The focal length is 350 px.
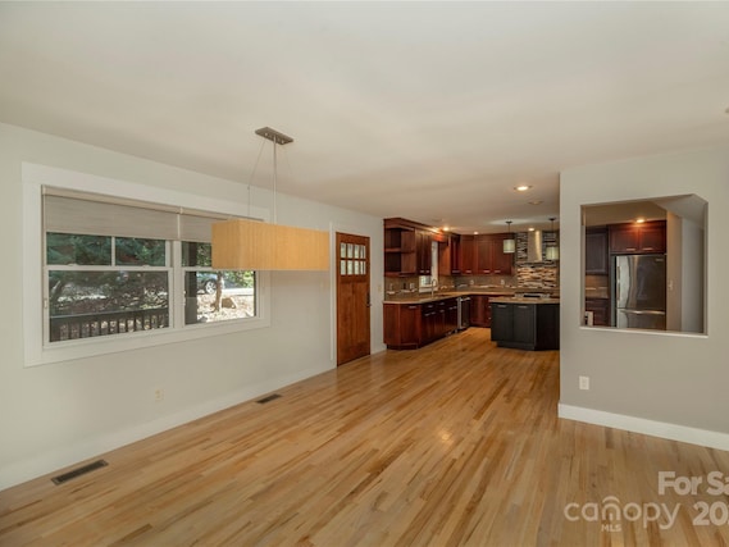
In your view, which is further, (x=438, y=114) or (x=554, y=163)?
(x=554, y=163)

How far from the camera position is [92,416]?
9.47 feet

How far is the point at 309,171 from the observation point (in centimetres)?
349

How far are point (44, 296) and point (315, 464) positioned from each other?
2.32 meters

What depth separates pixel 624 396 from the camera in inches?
124

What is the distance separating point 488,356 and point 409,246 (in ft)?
8.19

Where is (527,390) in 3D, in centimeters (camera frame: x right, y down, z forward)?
(199, 142, 422)

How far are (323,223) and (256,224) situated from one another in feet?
9.17

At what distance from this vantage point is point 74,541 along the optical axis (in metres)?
2.00

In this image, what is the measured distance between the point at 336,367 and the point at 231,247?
3.42m

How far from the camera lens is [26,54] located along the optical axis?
1.69 metres

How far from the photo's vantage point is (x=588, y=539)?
1839mm

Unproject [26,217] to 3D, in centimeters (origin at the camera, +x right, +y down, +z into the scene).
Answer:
(-235, -39, 258)

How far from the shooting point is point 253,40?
1536 millimetres

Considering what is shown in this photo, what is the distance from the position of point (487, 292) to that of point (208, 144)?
7.76m

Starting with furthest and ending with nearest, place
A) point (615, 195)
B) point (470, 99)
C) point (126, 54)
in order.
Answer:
point (615, 195), point (470, 99), point (126, 54)

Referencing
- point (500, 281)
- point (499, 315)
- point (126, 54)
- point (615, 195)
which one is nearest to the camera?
point (126, 54)

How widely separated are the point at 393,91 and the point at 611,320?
635 centimetres

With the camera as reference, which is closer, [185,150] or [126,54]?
[126,54]

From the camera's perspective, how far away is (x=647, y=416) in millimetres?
3040

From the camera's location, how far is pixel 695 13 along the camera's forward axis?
1318 millimetres

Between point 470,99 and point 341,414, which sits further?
point 341,414

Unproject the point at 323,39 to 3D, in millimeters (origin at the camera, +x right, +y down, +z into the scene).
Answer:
(-170, -993, 1513)
